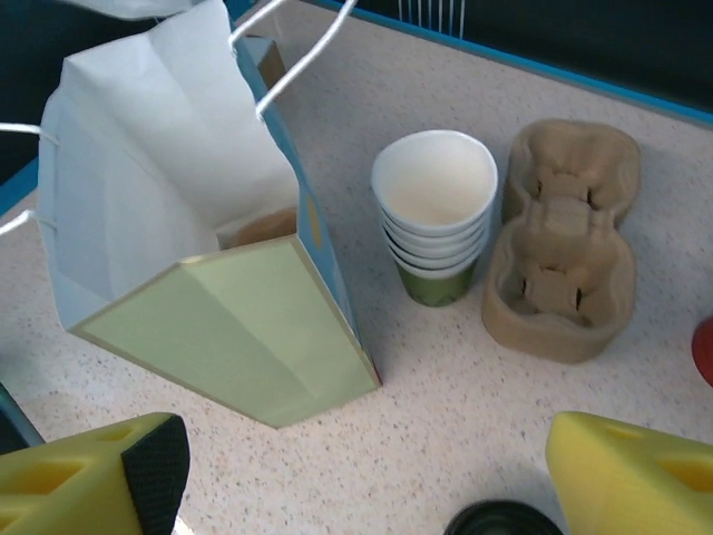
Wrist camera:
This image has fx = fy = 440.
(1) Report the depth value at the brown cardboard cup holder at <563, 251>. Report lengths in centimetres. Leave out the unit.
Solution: 36.3
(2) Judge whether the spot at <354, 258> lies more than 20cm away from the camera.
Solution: yes
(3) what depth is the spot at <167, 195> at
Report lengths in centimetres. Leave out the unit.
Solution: 37.8
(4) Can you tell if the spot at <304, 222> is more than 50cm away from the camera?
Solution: no
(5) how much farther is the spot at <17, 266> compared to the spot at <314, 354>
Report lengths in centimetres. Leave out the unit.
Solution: 27.2
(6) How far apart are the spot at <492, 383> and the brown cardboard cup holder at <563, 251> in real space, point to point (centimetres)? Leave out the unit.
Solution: 13.4
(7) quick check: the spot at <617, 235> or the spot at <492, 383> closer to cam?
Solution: spot at <617, 235>
